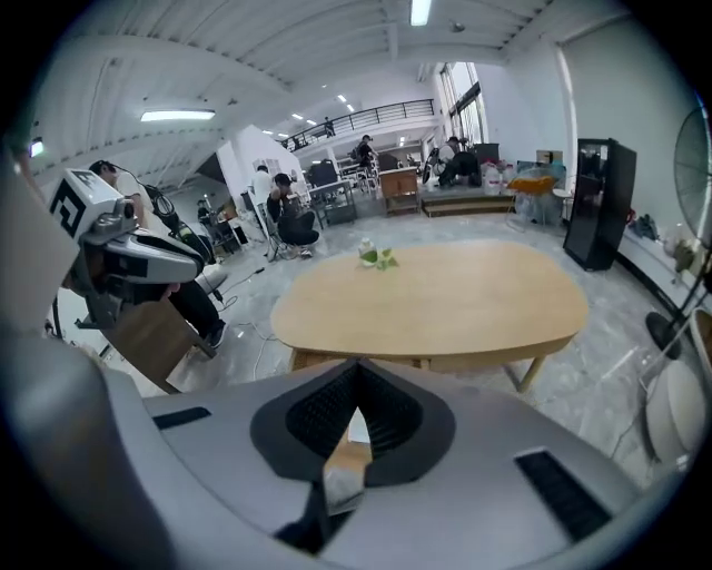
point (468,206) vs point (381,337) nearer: point (381,337)
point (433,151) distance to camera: 2.95 metres
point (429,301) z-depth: 0.41 metres
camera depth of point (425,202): 2.59 metres
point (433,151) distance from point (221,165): 5.14 metres
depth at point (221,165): 3.09 metres
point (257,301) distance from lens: 1.58 metres
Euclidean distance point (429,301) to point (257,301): 1.71 metres
